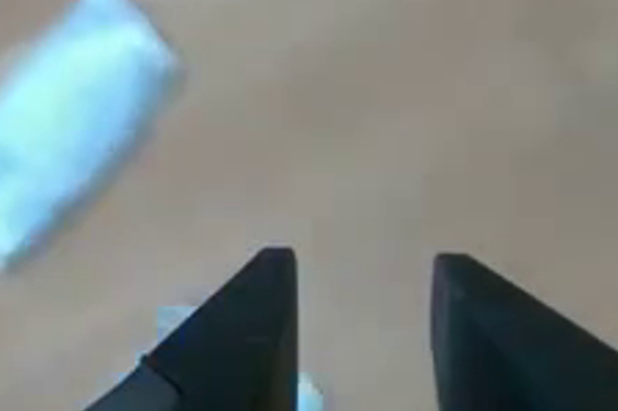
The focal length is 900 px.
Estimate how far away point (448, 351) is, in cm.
9.6
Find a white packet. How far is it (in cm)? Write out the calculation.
Position in the image: (51, 119)
Edge pixels: (6, 82), (109, 174)
Apparent size = sqrt((109 - 6)^2 + (174 - 82)^2) = 138 px
True size ≈ 4.4 cm
Depth = focal length * true size / apparent size = 900 * 4.4 / 138 = 28.7 cm
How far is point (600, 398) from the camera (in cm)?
7.0
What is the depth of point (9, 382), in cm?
27.5
